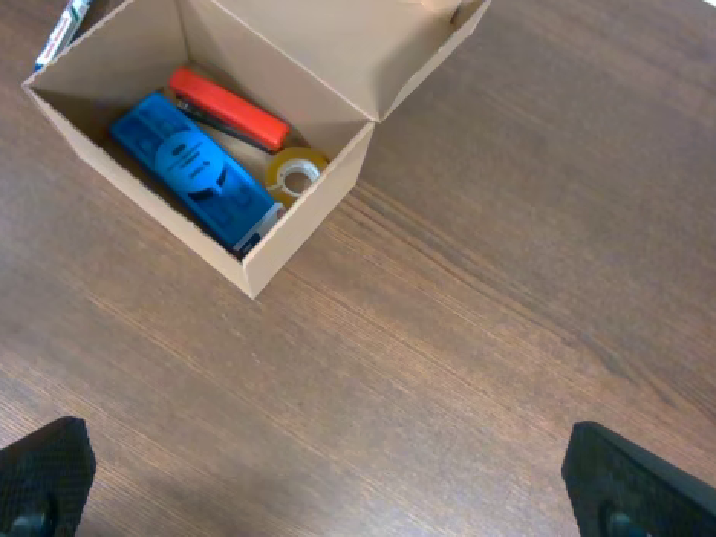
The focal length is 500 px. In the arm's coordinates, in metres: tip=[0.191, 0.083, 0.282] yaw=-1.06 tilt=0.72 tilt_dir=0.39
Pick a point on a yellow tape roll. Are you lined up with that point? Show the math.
Yellow tape roll: pixel (299, 161)
Going straight down, the gripper lands at: (292, 414)
Error right in the image ~ -0.001 m
Error up in the image ~ 0.202 m
Image right, in the arm's axes = (cos(yaw), sin(yaw)) = (cos(-1.06), sin(-1.06)) = (0.489, -0.872)
Image up, in the arm's axes = (-sin(yaw), cos(yaw)) = (0.872, 0.489)
Move = error right * image right + error up * image up = -0.001 * (0.489, -0.872) + 0.202 * (0.872, 0.489) = (0.176, 0.100) m
Goal = tip + move = (0.191, 0.083) + (0.176, 0.100) = (0.367, 0.183) m
Length of the move = sqrt(0.176**2 + 0.100**2) = 0.202 m
Lined up (within 0.02 m)? 0.202 >= 0.02, so no
